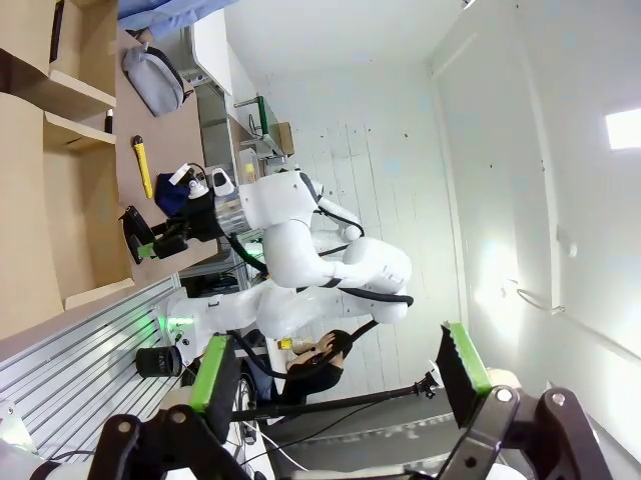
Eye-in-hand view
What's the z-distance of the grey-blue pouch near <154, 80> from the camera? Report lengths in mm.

731

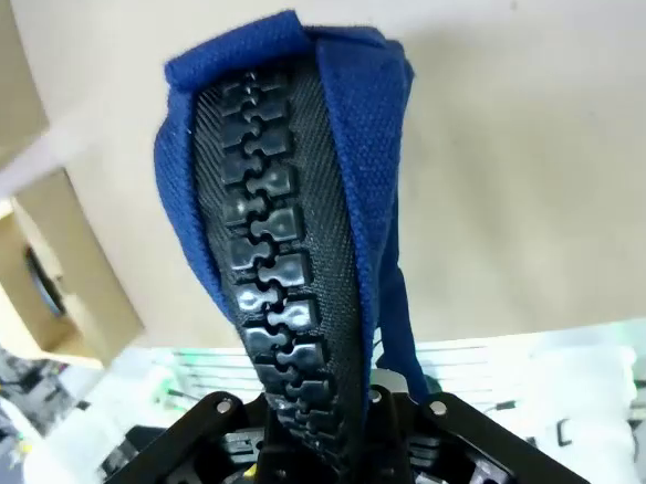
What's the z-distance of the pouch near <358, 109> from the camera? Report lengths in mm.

66

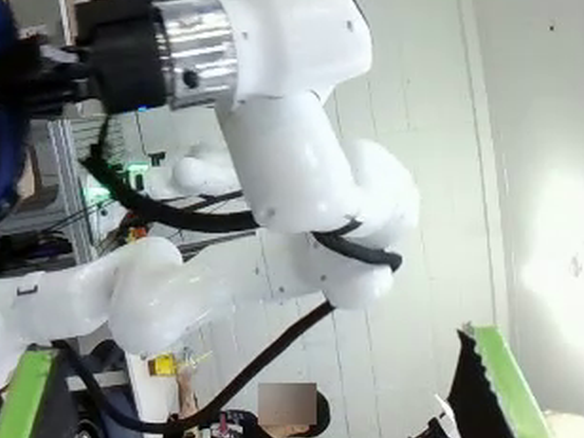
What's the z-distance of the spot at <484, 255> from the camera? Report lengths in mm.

3855

